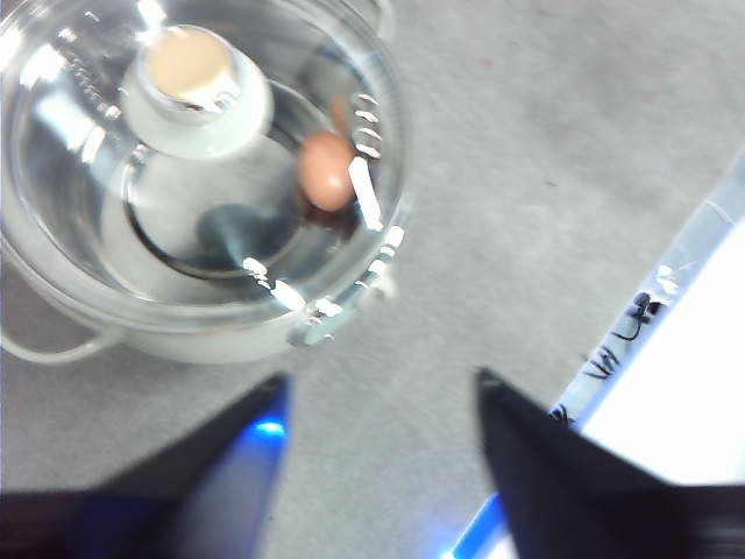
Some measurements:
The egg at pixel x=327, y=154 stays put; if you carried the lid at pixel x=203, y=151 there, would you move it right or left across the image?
Right.
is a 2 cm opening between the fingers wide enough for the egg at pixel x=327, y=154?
No.
